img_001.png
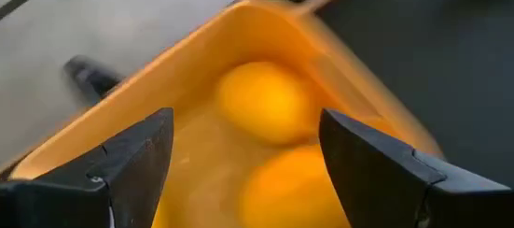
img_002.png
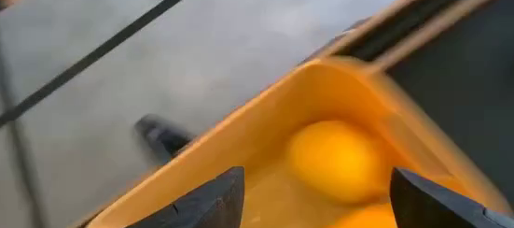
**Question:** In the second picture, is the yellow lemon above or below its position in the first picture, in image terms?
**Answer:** Below.

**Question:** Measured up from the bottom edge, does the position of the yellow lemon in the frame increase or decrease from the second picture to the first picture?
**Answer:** Increase.

